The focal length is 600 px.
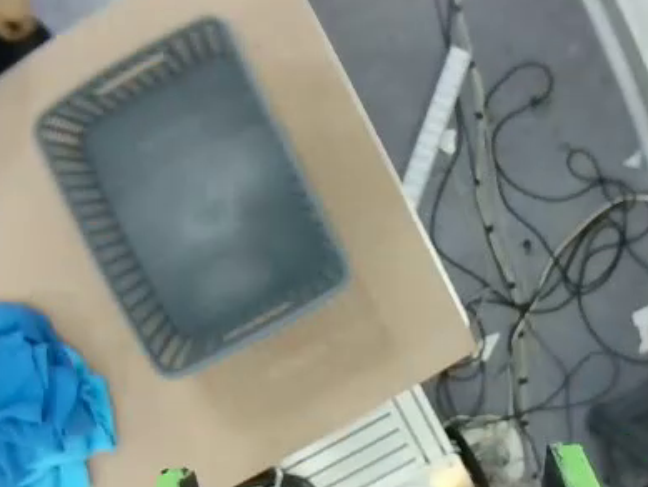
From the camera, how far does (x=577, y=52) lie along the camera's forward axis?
5.217 feet

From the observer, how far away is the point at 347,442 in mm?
885

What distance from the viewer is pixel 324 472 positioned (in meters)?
0.89

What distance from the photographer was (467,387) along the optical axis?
164.4 centimetres

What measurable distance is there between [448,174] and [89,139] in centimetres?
109.5

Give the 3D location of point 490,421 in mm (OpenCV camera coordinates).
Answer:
(473, 505, 1632)

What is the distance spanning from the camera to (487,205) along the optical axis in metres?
1.60

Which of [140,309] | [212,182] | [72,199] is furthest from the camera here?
[212,182]

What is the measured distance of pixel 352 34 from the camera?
1.54 meters

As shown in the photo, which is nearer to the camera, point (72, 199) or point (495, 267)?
point (72, 199)

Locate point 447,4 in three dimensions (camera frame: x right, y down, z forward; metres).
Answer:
(0.316, -0.659, 1.547)

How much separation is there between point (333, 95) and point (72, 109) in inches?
11.60

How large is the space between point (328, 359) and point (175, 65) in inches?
15.20

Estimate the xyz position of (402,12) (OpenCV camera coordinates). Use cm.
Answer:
(19.4, -62.2, 154.0)

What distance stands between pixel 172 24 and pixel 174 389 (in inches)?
17.15

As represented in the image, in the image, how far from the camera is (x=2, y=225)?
26.77 inches

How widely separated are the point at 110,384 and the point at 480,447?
48.95 inches

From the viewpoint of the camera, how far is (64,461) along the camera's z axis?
0.67m

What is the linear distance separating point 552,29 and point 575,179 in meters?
0.44

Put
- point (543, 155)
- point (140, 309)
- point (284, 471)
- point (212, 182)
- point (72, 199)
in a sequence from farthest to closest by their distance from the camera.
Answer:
point (543, 155) → point (284, 471) → point (212, 182) → point (140, 309) → point (72, 199)

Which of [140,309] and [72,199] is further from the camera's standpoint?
[140,309]

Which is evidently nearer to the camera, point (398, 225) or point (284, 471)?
point (398, 225)

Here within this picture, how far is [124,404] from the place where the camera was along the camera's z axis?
70.9cm
